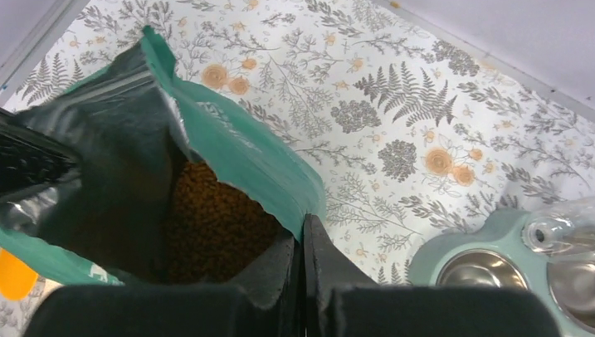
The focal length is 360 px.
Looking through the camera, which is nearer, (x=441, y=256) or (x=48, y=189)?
(x=48, y=189)

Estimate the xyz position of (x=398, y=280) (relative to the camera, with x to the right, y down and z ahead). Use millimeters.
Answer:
(140, 154, 489)

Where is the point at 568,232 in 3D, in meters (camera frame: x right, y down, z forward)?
(0.326, 0.077, 0.419)

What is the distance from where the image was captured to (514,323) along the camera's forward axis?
0.099 feet

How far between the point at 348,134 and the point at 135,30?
37.3 cm

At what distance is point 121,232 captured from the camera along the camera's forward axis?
173mm

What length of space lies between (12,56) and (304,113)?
1.573ft

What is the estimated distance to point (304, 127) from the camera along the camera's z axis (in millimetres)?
536

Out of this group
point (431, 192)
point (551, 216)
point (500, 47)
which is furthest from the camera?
point (500, 47)

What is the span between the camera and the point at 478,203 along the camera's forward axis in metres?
0.51

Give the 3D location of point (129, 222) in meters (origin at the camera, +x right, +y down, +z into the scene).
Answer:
(-0.083, 0.027, 0.179)

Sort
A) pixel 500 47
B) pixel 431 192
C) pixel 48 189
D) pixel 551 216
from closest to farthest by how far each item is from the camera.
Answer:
pixel 48 189
pixel 551 216
pixel 431 192
pixel 500 47

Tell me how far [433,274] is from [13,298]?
51.9cm

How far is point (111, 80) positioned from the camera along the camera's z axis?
0.541 ft

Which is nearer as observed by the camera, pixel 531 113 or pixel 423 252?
pixel 423 252

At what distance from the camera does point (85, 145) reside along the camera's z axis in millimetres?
168

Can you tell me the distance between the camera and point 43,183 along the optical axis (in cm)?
15.6

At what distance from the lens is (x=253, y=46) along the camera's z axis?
1.853 ft

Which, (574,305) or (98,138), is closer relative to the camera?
(98,138)

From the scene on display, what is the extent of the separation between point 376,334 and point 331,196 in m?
0.49

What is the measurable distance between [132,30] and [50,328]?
0.63 m

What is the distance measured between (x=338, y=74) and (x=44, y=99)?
44.7 centimetres

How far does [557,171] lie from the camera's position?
520 millimetres
